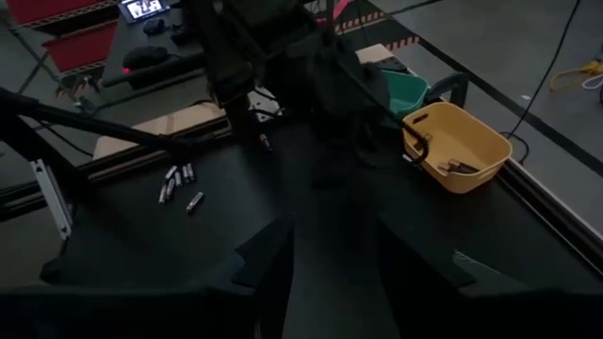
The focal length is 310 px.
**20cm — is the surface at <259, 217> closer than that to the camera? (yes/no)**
no

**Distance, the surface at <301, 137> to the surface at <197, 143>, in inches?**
9in

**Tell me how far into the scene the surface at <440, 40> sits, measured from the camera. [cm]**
239cm

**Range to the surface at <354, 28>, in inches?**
107in

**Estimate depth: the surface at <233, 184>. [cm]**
57cm

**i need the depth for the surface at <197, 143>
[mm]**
637mm

